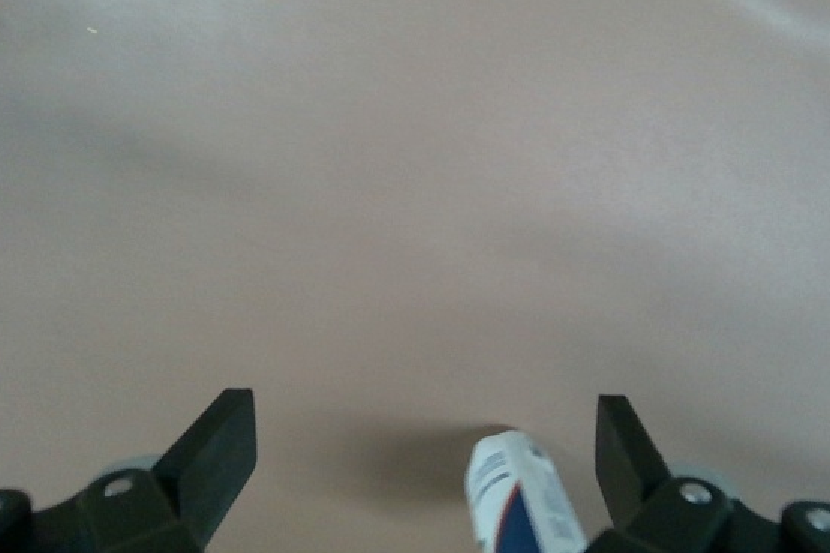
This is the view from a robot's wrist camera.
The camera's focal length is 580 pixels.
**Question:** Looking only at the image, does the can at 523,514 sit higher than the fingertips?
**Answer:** No.

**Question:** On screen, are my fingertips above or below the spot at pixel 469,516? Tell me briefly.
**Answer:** The fingertips appear above the spot at pixel 469,516 in the photo.

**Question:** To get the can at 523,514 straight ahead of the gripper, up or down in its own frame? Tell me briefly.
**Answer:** Shift down.

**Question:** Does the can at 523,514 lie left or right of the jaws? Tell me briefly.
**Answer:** Measured against the claw, the can at 523,514 lies right.

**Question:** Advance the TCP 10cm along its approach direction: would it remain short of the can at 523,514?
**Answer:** Yes

